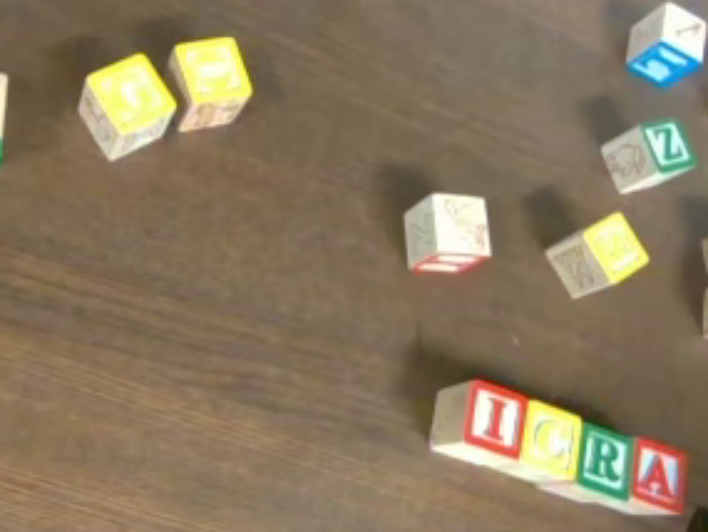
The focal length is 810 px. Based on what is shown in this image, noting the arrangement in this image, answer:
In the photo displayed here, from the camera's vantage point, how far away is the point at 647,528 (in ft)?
1.423

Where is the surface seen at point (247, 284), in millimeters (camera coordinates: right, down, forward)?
(-51, 9, 376)

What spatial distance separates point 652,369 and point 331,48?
0.245 metres

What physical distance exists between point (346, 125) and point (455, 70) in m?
0.082

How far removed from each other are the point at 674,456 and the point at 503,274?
11.9 centimetres

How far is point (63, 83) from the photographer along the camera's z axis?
0.365 metres

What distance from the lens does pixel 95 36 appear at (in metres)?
0.380

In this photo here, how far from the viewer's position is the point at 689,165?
479mm

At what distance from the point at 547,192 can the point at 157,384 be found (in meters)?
0.247

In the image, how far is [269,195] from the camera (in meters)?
0.395

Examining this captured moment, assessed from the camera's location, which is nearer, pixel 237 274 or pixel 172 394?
pixel 172 394

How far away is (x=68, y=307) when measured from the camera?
1.104ft

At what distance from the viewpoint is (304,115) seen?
417 mm

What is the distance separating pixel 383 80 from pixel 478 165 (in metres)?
0.069

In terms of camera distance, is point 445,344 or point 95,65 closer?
point 95,65

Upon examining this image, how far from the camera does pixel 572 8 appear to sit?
52.4cm

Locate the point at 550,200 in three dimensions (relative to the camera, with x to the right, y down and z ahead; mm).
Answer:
(106, -36, 471)

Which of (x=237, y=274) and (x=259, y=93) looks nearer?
(x=237, y=274)

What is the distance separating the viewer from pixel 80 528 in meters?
0.314

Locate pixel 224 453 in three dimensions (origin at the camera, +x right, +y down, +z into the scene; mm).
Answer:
(-57, 82, 349)

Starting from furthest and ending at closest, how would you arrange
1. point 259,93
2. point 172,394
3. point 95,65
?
point 259,93 → point 95,65 → point 172,394

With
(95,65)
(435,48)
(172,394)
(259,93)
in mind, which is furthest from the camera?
(435,48)

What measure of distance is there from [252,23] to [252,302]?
150mm
